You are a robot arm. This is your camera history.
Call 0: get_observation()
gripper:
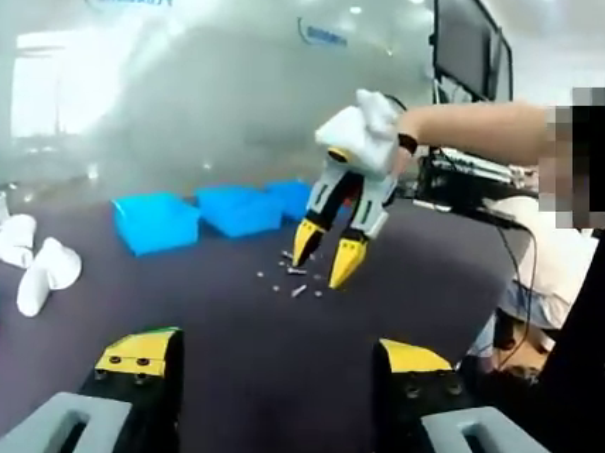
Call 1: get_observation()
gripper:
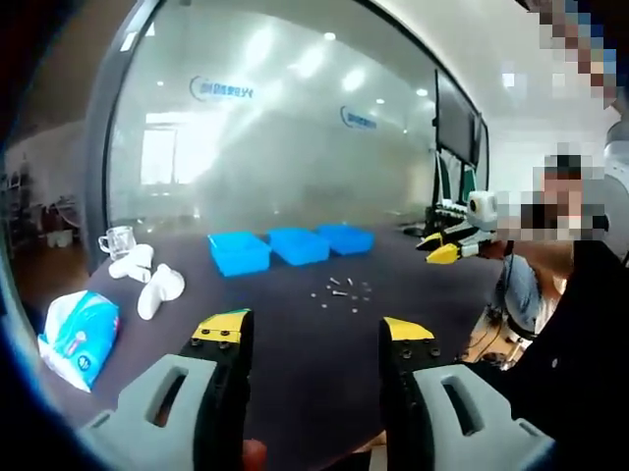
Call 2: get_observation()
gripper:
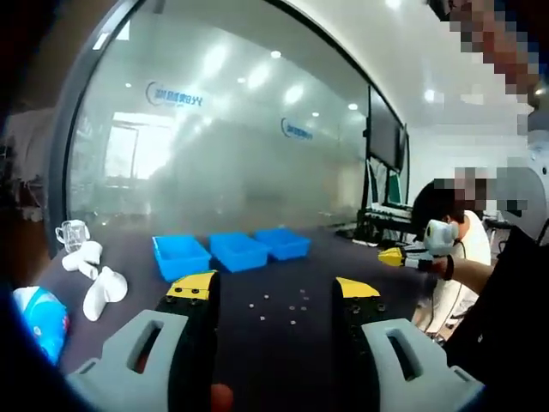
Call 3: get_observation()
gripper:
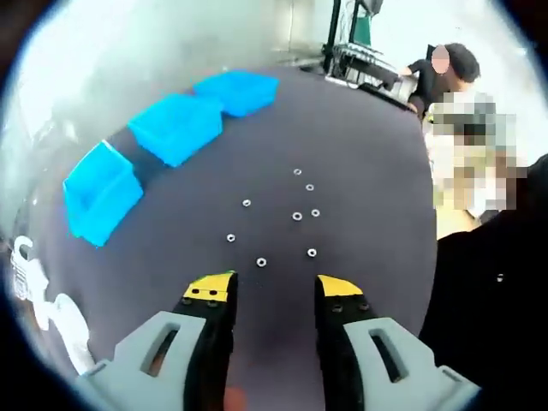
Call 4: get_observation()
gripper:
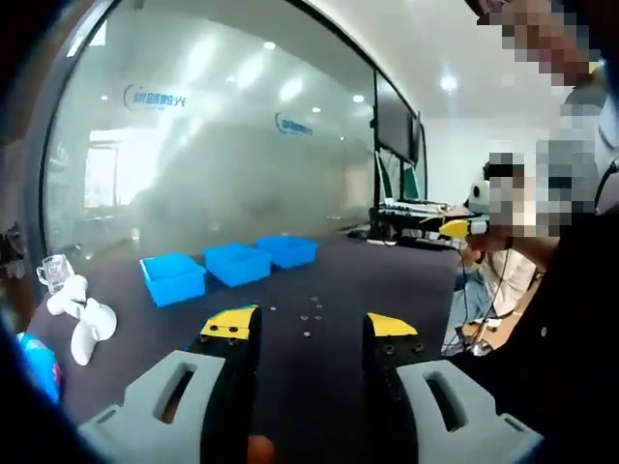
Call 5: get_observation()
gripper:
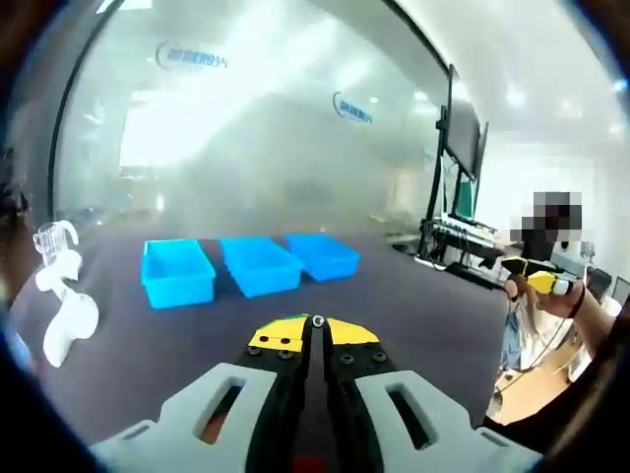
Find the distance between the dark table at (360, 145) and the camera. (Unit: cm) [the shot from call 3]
29.2 centimeters
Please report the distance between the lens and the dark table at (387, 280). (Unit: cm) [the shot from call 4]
43.3 centimeters
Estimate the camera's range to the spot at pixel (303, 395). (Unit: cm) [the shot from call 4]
14.9 centimeters
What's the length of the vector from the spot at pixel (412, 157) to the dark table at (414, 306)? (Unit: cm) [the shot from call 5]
103.4 centimeters
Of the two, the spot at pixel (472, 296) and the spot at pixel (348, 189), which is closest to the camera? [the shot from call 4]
the spot at pixel (472, 296)
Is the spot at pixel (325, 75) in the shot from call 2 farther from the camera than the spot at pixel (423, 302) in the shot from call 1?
yes
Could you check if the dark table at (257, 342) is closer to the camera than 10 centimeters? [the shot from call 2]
no
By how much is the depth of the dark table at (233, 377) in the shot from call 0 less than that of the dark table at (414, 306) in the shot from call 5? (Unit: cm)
16.3 centimeters
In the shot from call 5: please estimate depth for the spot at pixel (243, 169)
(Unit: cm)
57.1 centimeters
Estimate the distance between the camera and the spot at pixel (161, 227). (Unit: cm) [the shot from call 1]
55.0 centimeters
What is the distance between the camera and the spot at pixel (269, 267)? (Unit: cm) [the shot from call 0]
40.7 centimeters
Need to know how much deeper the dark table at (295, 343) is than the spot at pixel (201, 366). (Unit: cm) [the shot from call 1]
18.3 centimeters
